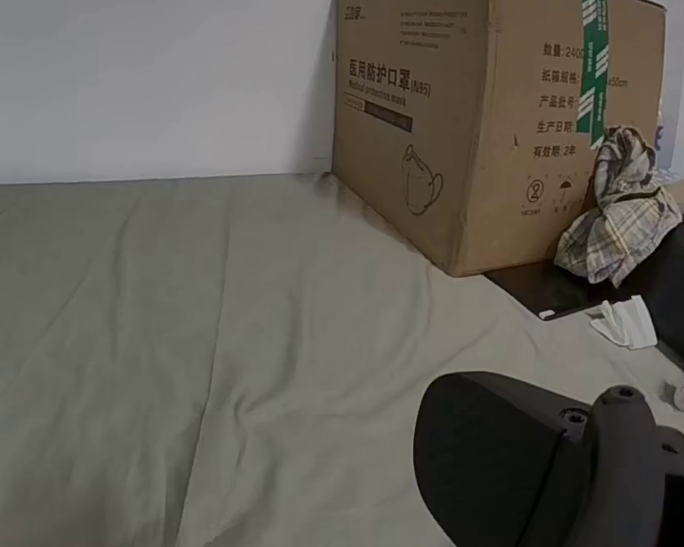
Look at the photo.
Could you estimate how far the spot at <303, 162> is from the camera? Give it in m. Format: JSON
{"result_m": 1.269}
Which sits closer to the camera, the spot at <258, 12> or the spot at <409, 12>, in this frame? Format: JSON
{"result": "spot at <409, 12>"}
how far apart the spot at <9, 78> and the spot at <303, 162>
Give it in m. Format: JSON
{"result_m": 0.800}
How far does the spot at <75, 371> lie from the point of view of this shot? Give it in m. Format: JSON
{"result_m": 0.486}
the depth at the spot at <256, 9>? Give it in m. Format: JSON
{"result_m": 1.026}
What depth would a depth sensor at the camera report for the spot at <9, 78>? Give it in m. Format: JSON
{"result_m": 0.855}
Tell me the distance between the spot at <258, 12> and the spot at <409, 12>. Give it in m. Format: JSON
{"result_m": 0.424}
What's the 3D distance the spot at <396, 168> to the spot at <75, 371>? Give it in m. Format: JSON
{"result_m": 0.712}
